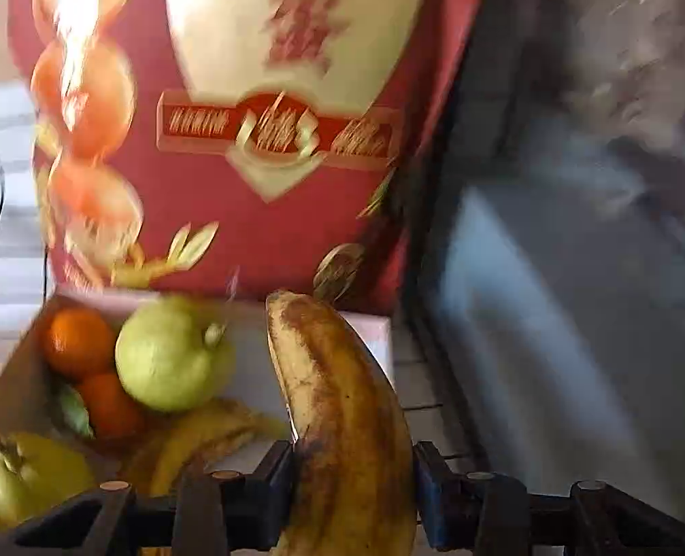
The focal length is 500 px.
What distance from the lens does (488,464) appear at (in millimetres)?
243

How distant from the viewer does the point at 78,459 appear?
19.8cm

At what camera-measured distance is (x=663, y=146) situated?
0.19 m

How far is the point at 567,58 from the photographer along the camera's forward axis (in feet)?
0.82

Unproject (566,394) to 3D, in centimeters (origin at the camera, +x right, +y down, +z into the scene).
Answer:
(8.8, 4.4, 18.2)

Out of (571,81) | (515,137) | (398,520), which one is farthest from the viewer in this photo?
(515,137)

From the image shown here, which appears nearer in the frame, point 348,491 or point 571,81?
point 348,491

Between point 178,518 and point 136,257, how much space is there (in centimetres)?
22.6

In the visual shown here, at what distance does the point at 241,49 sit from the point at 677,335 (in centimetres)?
22.5

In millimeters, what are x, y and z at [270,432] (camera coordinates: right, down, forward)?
(-39, 82, 261)

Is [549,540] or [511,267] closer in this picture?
[549,540]

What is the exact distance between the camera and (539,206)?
26.8cm

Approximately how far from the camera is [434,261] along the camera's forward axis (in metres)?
0.33

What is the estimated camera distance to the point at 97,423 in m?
0.22

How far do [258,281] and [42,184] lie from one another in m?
0.17

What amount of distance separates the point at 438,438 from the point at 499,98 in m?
0.21

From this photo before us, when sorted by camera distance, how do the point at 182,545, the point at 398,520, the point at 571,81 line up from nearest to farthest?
the point at 182,545 < the point at 398,520 < the point at 571,81

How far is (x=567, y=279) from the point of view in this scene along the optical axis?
20.7 cm

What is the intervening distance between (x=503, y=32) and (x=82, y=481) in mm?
320

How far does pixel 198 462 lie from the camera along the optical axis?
8.93 inches

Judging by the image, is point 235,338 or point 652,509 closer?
point 652,509

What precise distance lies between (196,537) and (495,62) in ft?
0.96

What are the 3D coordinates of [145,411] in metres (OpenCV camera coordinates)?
(-0.100, 0.066, 0.237)
